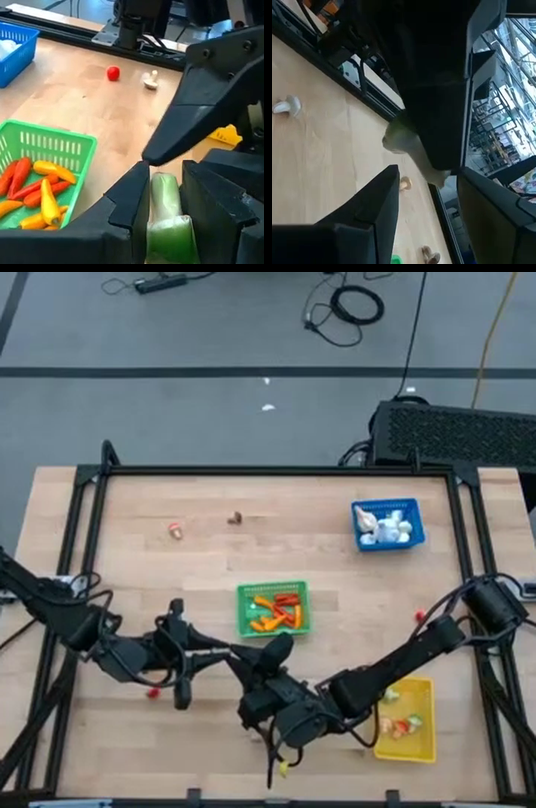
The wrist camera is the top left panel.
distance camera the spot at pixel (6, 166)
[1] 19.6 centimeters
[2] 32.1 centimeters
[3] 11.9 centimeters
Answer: [2]
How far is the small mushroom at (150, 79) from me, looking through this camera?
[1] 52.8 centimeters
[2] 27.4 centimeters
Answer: [1]
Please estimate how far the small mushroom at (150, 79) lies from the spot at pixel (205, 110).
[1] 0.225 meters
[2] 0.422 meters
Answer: [2]
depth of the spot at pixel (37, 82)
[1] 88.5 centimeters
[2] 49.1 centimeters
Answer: [2]
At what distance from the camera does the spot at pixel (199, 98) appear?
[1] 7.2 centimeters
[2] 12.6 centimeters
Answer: [2]
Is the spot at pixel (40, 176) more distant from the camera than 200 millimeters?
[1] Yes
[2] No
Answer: [1]
